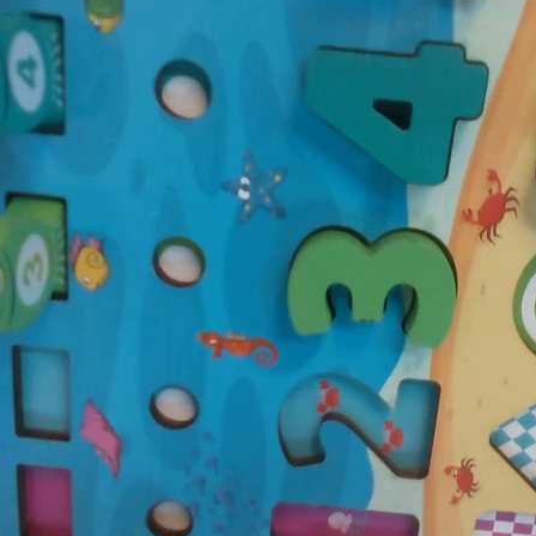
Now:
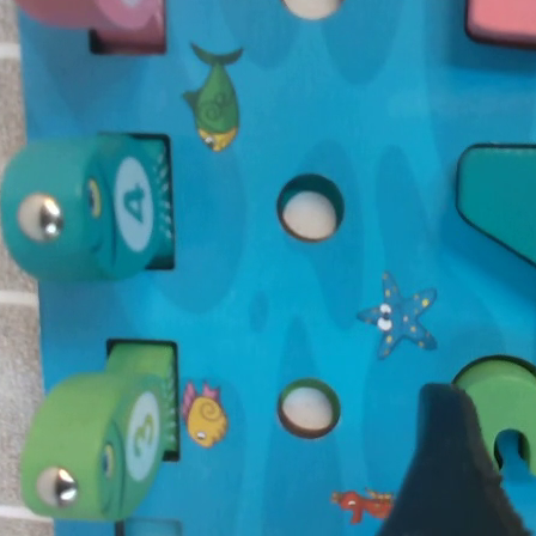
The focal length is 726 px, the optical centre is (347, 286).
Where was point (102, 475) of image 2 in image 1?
out of view
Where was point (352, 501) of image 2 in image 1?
[213, 340]
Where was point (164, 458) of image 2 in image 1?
[54, 296]
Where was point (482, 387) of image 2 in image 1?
[318, 247]
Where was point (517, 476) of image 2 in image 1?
[347, 324]
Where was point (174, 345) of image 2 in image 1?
[64, 201]
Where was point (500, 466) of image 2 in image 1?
[333, 314]
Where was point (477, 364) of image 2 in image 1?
[318, 232]
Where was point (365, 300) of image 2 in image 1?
[228, 173]
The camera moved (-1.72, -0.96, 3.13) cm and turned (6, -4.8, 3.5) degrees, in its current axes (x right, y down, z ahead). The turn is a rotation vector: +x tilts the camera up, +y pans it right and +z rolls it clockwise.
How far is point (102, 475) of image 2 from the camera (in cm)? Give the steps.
Match in image 1: out of view, so can't triangulate
Depth by eye: about 11.2 cm
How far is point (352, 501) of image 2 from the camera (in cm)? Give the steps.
Match in image 1: (213, 340)
Lens distortion: small
Corrected for the turn = (213, 340) rotated by (-6, 4.8, -3.5) degrees = (280, 423)
Disparity in y = 423 - 501 = -78 px
Pixels from centre = 423 - 286 = 137 px
Depth = (focal length * move down - pixels from centre * move ahead) / disparity = (726 * (-0.96) - 137 * 3.13) / (-78) = (-696.96 - 428.81) / (-78) = -1125.77 / (-78) = 14.4 cm
